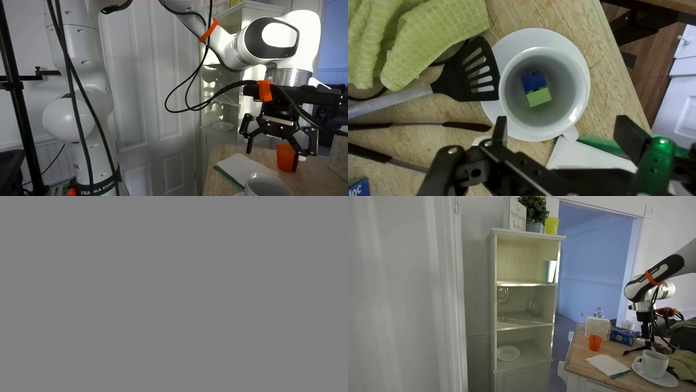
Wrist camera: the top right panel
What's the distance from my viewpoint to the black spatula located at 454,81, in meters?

0.300 meters

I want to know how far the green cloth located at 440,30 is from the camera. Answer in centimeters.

27.5 centimeters

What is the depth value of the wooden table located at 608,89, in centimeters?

32.6 centimeters

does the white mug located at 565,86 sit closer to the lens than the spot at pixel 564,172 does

no

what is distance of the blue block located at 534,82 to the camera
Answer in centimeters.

28.4 centimeters

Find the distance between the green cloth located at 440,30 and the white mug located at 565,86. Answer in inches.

7.4 inches

